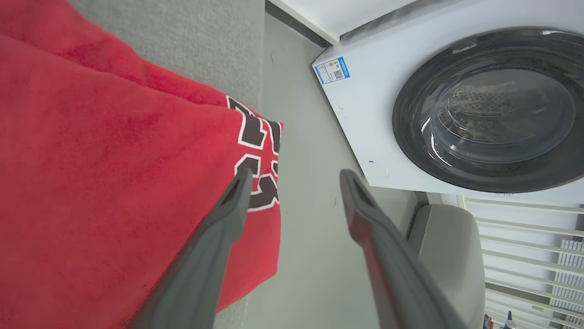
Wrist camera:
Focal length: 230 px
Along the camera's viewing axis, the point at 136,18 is twelve centimetres out.
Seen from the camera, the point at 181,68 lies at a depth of fourteen centimetres.
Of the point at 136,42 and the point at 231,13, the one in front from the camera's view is the point at 136,42.
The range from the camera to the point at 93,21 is eleven centimetres.
